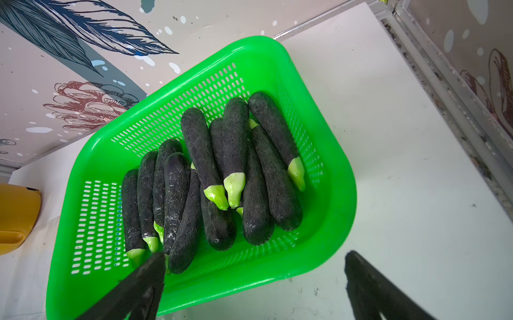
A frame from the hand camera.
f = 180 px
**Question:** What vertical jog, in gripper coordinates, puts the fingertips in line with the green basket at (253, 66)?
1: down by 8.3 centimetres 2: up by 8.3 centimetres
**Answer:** 2: up by 8.3 centimetres

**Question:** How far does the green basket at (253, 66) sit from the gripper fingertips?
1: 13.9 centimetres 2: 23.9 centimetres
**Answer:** 2: 23.9 centimetres

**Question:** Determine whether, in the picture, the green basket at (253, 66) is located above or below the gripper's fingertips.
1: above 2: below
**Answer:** 1: above

